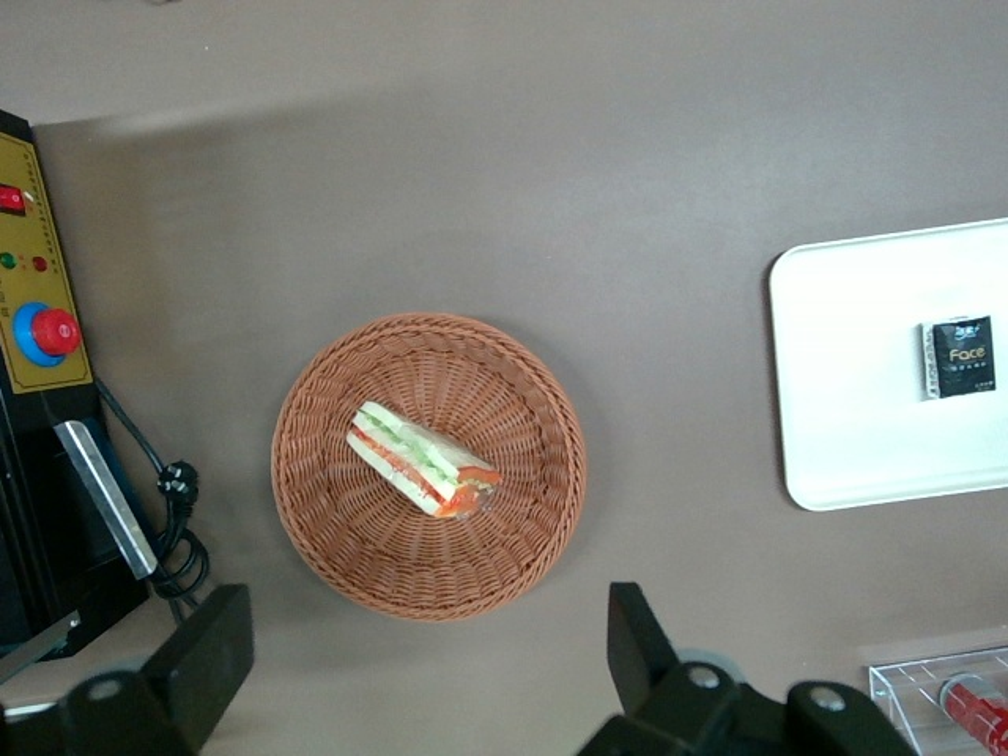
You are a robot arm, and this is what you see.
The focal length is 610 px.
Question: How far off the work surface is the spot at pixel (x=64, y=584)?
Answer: about 11.3 centimeters

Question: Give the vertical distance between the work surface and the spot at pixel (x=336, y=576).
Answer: about 4.8 centimeters

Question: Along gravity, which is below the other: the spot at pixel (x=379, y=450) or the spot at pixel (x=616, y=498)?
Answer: the spot at pixel (x=616, y=498)

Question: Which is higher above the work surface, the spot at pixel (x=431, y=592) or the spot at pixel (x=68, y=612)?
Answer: the spot at pixel (x=68, y=612)

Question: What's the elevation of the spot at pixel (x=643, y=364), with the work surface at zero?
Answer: about 0.0 centimeters

